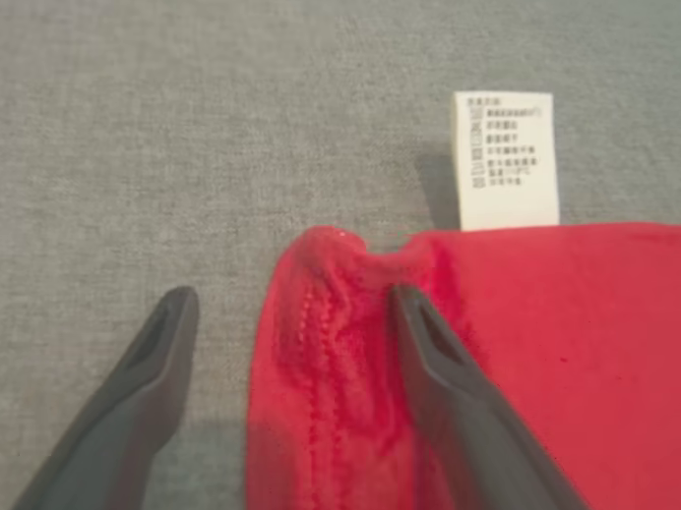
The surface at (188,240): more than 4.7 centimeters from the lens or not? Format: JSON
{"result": true}

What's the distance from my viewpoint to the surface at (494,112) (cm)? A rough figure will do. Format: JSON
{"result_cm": 11}

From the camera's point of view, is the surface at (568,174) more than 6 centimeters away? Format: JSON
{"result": true}

